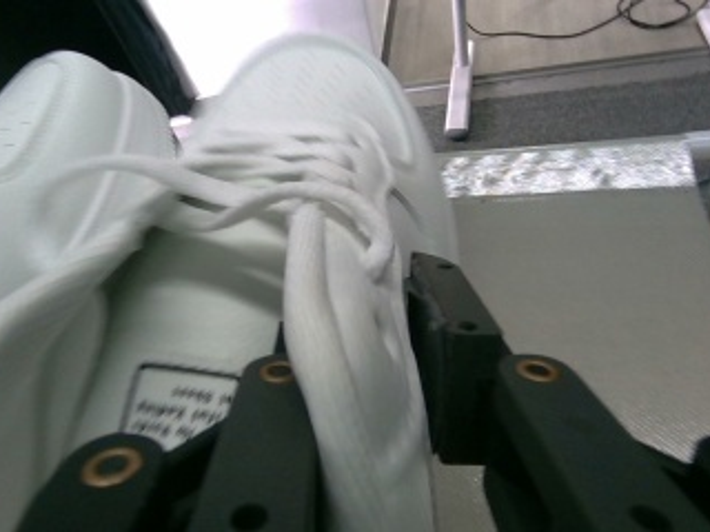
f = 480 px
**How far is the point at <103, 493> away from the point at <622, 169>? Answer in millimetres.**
The distance is about 210 mm.

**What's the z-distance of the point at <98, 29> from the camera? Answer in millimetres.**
1449 mm.

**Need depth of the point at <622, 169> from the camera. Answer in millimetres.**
198 mm, roughly.

